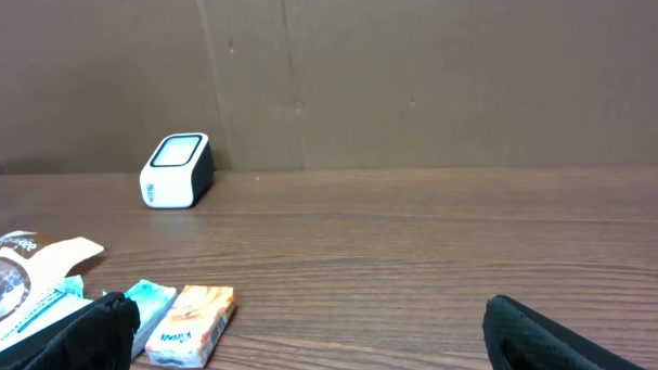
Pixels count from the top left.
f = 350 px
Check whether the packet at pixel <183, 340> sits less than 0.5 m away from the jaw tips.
yes
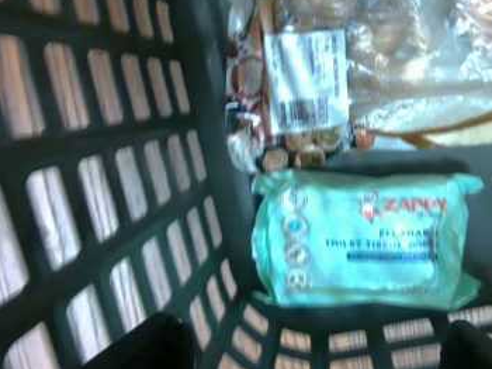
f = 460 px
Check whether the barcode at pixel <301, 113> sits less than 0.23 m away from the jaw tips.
yes
